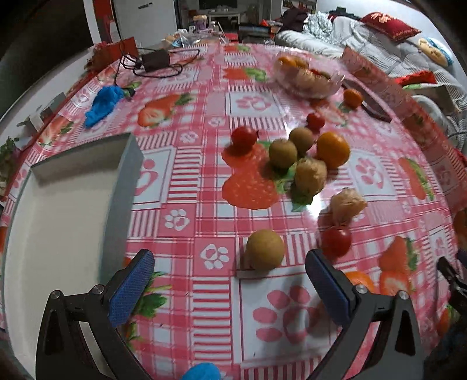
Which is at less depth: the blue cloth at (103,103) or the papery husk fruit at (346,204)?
The papery husk fruit.
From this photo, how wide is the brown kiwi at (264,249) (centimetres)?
2.5 cm.
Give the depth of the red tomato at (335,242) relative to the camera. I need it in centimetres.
10.6 cm.
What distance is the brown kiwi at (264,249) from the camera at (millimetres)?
101 mm.
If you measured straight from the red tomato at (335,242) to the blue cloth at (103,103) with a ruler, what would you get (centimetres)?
38.4 cm.
